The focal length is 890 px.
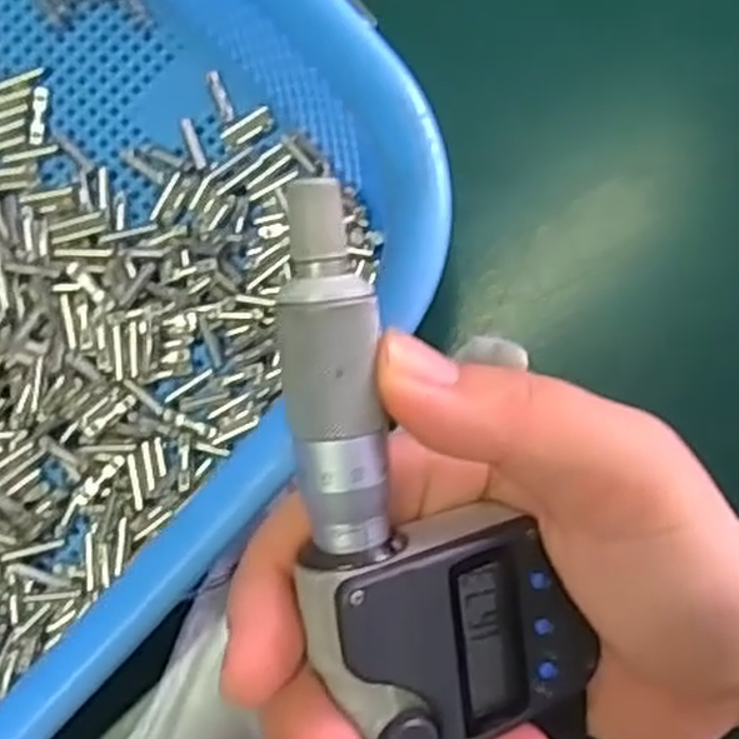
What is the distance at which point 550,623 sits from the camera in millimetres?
175

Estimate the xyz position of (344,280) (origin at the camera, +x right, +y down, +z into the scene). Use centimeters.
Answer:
(-0.3, -1.6, 16.0)

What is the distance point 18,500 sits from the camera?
0.264 meters

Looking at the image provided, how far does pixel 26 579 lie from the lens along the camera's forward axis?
0.862 feet

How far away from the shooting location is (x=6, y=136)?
0.896 ft

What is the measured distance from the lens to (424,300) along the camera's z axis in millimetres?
187

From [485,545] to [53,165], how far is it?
0.581 ft

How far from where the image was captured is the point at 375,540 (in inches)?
6.51

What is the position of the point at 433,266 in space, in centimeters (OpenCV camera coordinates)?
(1.5, -2.2, 18.8)

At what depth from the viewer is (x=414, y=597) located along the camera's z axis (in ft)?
0.527

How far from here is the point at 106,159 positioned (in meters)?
0.271

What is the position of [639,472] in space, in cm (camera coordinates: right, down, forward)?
(5.1, 1.9, 15.7)

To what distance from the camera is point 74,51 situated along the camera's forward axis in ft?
0.893
